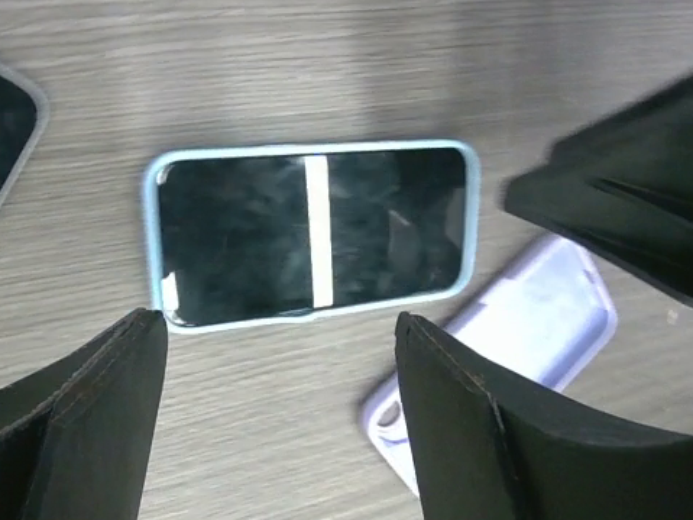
Could you estimate how far the phone located at <266, 233> is from the fingertips of the gripper (centimetres)? Roughly is fine. Spell it out.
Nine centimetres.
